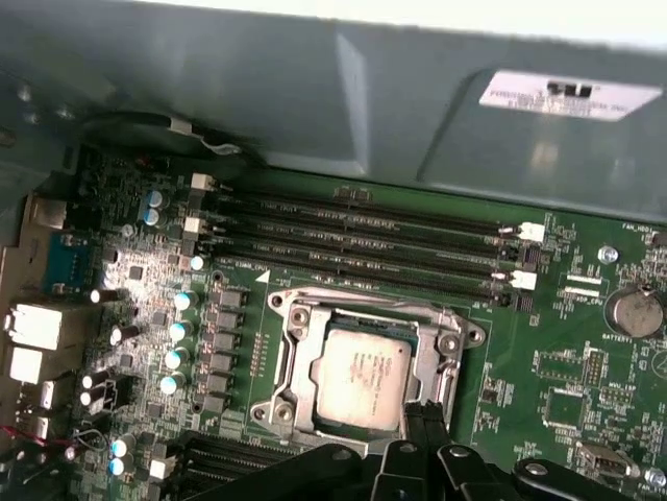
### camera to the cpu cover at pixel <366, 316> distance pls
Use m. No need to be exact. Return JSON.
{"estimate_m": 0.19}

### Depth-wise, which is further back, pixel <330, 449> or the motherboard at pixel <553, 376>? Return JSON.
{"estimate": "motherboard at pixel <553, 376>"}

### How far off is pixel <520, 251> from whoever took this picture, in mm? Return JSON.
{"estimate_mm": 174}

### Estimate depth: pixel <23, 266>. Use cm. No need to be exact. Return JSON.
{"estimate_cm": 19}

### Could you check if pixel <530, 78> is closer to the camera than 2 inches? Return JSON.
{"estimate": false}

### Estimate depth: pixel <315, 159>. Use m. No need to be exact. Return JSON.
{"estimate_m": 0.19}

